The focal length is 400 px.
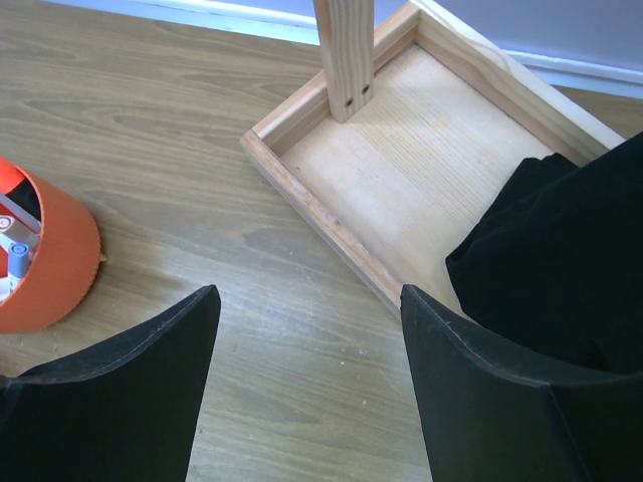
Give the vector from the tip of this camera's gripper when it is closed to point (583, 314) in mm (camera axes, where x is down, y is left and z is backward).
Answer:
(24, -164, -88)

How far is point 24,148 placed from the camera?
45.5 centimetres

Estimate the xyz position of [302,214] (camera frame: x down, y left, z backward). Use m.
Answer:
(-0.027, 0.020, -0.370)

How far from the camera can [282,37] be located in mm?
461

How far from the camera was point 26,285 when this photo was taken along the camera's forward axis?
12.14 inches

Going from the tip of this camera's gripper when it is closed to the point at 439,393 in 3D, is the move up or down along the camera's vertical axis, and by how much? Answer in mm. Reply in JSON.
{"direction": "down", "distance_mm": 19}

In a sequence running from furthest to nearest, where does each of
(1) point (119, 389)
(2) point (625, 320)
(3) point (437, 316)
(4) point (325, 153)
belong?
1. (4) point (325, 153)
2. (2) point (625, 320)
3. (3) point (437, 316)
4. (1) point (119, 389)

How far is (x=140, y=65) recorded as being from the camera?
18.44 inches

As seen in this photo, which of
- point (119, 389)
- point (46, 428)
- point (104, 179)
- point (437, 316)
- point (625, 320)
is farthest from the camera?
point (104, 179)

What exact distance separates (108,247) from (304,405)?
258 mm

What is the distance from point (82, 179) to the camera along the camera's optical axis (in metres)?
0.43

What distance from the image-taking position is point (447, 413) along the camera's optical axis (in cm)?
9.4

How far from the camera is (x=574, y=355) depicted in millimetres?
249

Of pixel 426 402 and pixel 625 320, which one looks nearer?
pixel 426 402

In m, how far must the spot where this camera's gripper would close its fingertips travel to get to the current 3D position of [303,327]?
0.22

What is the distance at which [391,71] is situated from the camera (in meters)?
0.42

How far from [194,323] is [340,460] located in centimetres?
26.9

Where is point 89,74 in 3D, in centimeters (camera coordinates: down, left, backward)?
(-20.4, 28.4, -47.3)

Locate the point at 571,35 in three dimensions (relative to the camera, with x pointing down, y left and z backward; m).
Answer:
(-0.211, -0.251, -0.396)

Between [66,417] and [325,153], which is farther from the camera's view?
[325,153]

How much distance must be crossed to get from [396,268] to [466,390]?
28.8cm

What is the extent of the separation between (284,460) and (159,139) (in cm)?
35.3

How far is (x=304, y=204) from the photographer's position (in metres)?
0.34

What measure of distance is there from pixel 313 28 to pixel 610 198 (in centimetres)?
37.3

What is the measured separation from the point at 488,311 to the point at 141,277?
12.82 inches

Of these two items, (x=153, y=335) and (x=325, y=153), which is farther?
(x=325, y=153)

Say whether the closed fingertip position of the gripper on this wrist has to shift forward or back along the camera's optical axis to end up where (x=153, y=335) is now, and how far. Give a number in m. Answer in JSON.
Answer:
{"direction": "back", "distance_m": 0.051}
